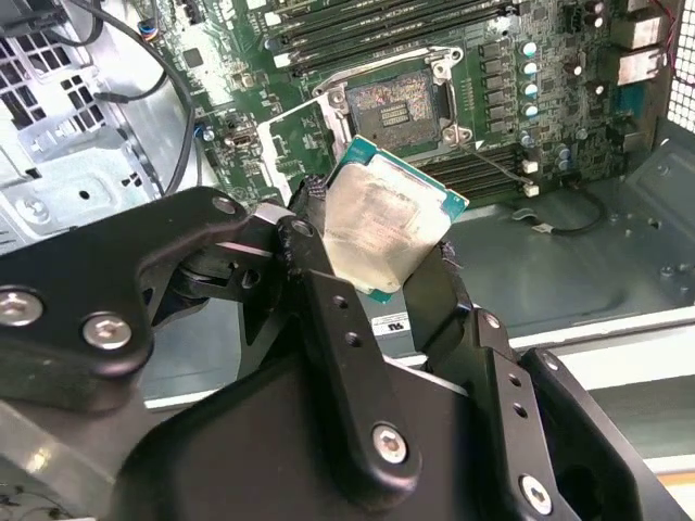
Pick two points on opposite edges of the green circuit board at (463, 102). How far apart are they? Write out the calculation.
Physical span ≈ 30.3 cm
Edge pixels: (197, 102), (642, 102)
Apparent span = 642 − 197 = 445 px
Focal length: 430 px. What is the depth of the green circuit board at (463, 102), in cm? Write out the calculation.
Distance from the camera = focal length × physical span ÷ apparent span = 430 × 30.3 ÷ 445 = 29.3 cm
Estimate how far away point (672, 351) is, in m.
0.224
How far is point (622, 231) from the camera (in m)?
0.280
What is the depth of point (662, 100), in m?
0.265
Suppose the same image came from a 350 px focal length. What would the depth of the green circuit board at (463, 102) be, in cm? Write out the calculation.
Distance from the camera = focal length × physical span ÷ apparent span = 350 × 30.3 ÷ 445 = 23.8 cm
